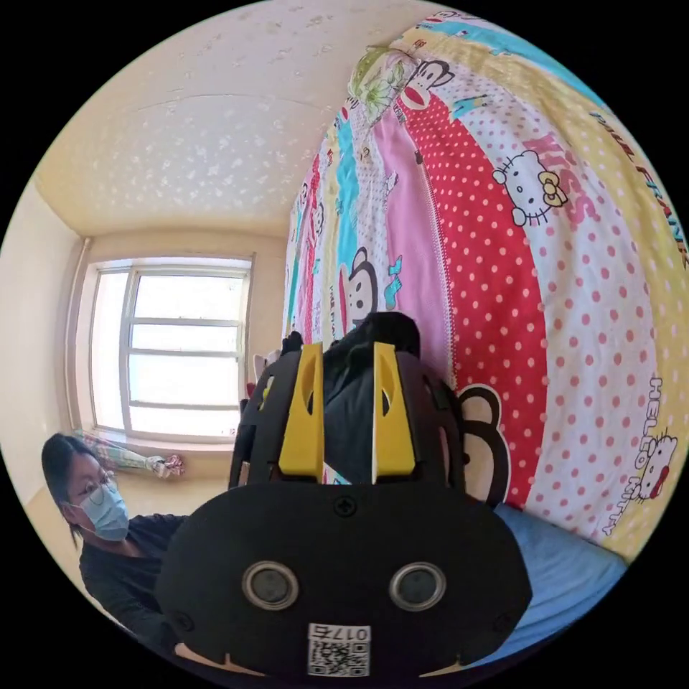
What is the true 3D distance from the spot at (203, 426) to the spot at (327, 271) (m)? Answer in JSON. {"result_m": 1.83}
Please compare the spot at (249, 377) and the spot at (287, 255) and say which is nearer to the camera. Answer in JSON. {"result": "spot at (287, 255)"}
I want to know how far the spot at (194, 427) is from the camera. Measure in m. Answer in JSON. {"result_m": 1.48}
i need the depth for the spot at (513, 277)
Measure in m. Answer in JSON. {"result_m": 0.13}
